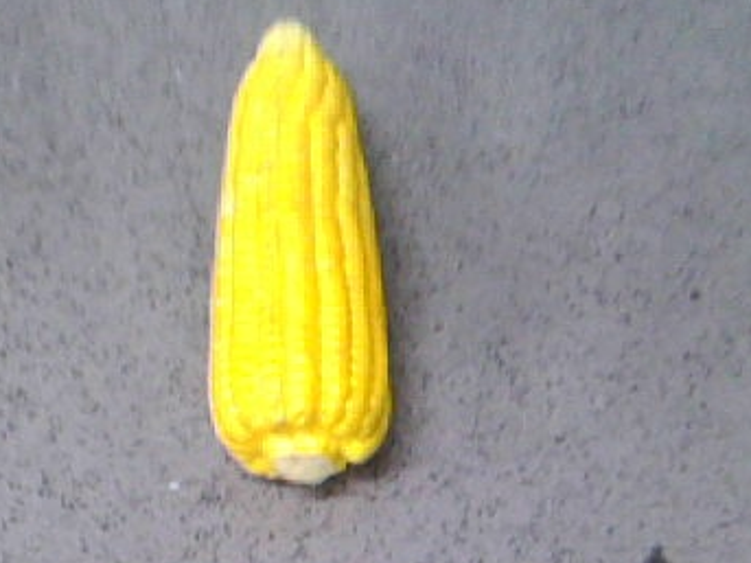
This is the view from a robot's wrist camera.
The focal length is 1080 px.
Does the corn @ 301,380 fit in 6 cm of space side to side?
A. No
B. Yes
B.
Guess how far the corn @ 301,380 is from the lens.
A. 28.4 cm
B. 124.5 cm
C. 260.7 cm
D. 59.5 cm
A.
